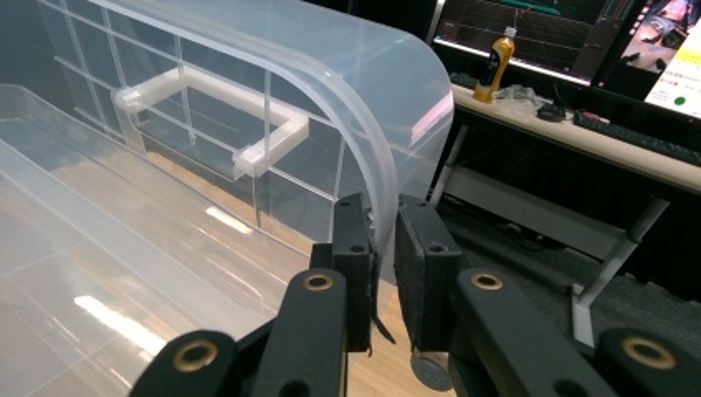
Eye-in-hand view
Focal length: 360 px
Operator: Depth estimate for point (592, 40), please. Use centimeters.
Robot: Point (592, 40) sits about 120.5 centimeters away.
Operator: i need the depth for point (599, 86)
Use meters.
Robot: The camera is 1.252 meters from point (599, 86).
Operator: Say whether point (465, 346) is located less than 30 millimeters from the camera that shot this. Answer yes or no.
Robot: No
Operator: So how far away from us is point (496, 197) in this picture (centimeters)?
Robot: Looks like 155.2 centimeters.
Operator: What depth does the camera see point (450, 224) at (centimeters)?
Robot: Estimated at 188.0 centimeters.
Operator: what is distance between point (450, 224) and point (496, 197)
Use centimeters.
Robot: Close to 37.2 centimeters.
